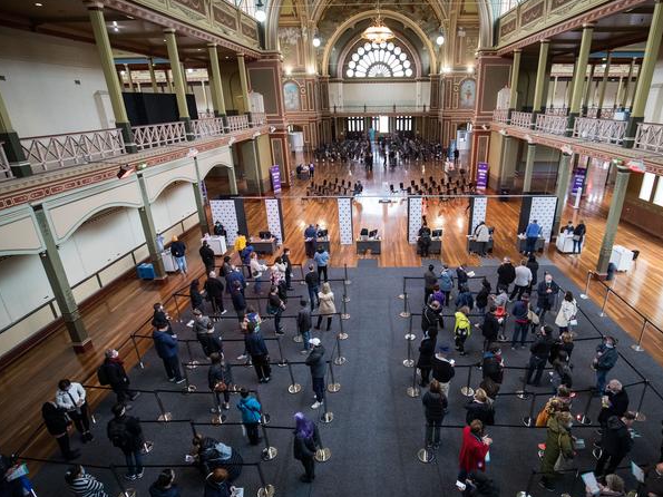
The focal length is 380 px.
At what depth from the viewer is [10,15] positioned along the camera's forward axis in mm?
10686

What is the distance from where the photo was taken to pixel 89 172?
31.1ft

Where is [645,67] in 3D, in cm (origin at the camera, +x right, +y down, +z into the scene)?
(830, -478, 978)

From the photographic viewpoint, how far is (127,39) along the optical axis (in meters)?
15.7

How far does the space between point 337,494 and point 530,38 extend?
64.1ft

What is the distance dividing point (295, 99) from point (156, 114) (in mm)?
20598

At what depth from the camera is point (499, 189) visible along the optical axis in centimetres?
2239

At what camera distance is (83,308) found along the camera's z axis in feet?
38.9

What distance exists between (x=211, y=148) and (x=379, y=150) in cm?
2460

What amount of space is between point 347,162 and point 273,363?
2730cm

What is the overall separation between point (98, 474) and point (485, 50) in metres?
25.6

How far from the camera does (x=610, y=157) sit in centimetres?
1136

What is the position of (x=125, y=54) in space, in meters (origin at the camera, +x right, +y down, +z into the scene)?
(-10.86, -10.26, 20.00)

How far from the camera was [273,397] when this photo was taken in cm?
799

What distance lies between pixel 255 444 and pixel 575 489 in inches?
210

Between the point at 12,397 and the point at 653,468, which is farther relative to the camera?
the point at 12,397

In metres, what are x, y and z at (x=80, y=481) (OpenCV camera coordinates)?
(-3.36, 3.13, 5.13)

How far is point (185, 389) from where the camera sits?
835cm

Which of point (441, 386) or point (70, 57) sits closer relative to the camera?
point (441, 386)

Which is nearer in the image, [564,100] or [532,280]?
[532,280]

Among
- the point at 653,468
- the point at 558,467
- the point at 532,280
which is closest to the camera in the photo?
the point at 653,468

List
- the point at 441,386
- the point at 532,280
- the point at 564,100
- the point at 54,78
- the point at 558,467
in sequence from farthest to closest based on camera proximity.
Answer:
1. the point at 564,100
2. the point at 54,78
3. the point at 532,280
4. the point at 441,386
5. the point at 558,467

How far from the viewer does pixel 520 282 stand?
401 inches
